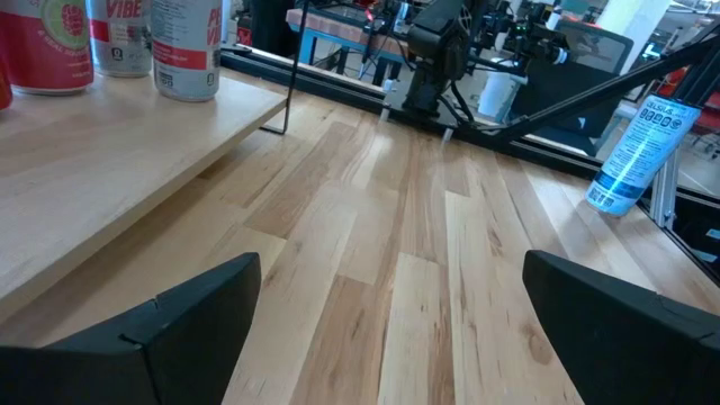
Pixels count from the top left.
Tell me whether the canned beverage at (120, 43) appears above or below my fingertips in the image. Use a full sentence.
In the image, the canned beverage at (120, 43) is above the fingertips.
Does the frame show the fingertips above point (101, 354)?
Yes.
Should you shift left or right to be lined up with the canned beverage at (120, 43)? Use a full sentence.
To reach the canned beverage at (120, 43), the hand has to go left.
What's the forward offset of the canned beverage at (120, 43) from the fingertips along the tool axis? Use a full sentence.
Along where the gripper points, the separation between its tips and the canned beverage at (120, 43) is 261mm.
